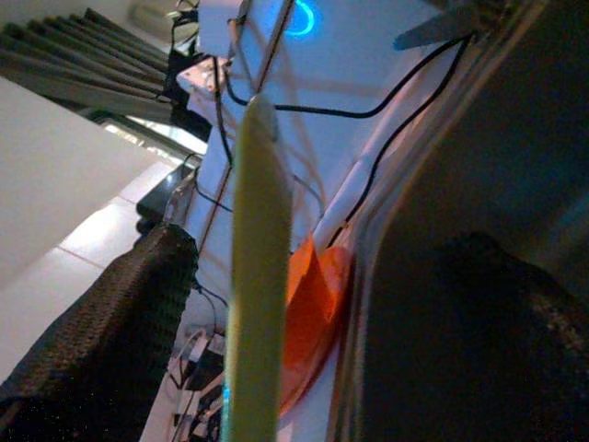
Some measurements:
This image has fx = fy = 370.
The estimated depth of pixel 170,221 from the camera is 57 centimeters.
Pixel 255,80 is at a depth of 46 centimeters.
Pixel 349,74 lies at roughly 44 centimeters from the camera.
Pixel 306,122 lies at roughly 49 centimeters from the camera.
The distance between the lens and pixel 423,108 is 42 centimeters.
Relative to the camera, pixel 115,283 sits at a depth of 7 centimeters.
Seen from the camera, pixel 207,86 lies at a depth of 48 centimeters.
